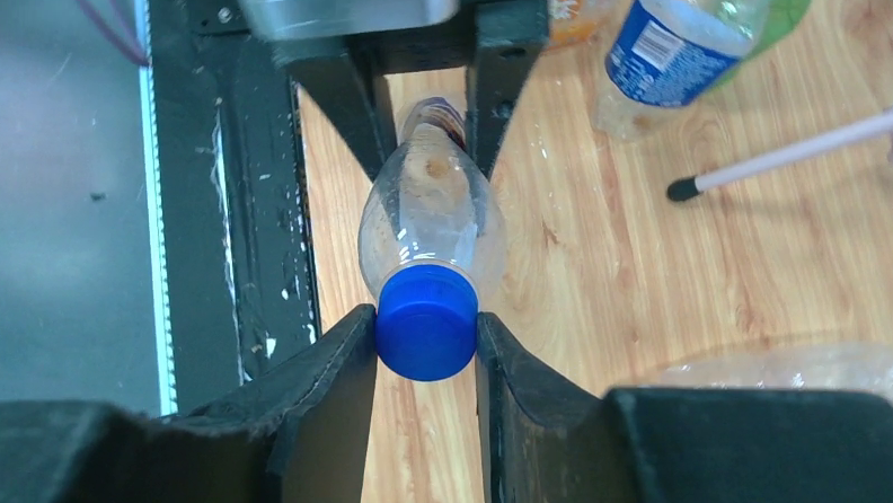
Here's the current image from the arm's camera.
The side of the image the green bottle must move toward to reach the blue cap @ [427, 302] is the left.
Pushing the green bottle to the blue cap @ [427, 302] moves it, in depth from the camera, closer
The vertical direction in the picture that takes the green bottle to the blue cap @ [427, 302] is down.
